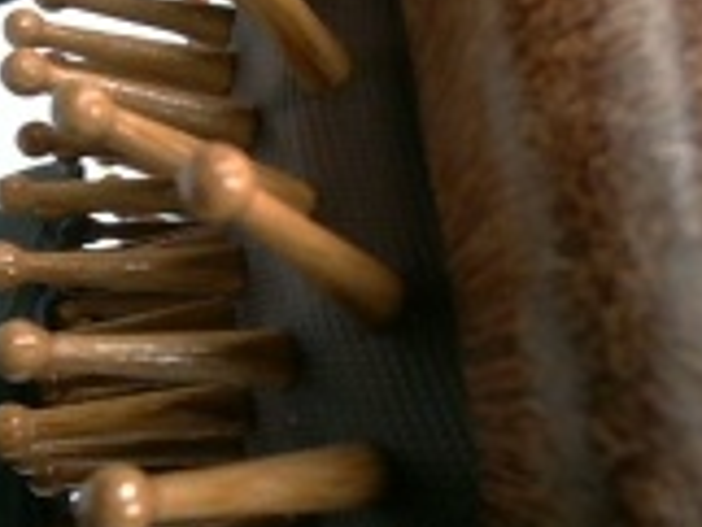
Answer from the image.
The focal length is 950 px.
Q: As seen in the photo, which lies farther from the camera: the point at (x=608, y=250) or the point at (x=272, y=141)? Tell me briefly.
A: the point at (x=272, y=141)
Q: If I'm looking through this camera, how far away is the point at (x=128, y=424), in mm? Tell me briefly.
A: Depth: 81mm.
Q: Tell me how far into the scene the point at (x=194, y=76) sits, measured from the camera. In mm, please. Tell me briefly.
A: The depth is 95mm.
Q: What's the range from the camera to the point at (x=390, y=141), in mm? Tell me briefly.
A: Roughly 73mm.
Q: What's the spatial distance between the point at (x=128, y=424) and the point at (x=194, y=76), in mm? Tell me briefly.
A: roughly 36mm
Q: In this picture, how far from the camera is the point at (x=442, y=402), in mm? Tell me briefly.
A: Roughly 67mm from the viewpoint.
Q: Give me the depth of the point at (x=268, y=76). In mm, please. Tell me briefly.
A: About 90mm from the camera.
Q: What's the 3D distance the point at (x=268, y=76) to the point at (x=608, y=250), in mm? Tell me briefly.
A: Somewhere around 47mm.
